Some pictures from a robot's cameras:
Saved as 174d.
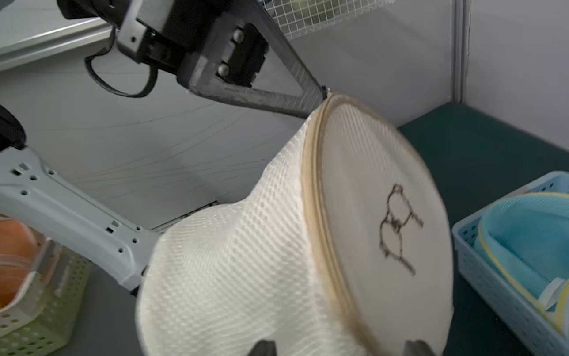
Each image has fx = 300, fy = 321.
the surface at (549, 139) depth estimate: 0.59 metres.
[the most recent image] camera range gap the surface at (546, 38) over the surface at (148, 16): 0.37 metres.
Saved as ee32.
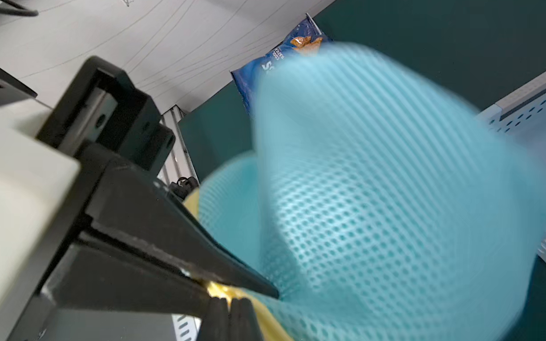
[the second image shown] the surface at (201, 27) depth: 0.60 metres.
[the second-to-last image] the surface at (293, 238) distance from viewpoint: 0.12 metres.
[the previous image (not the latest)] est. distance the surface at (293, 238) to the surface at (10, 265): 0.63 metres.
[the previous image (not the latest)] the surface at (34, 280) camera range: 0.56 metres.
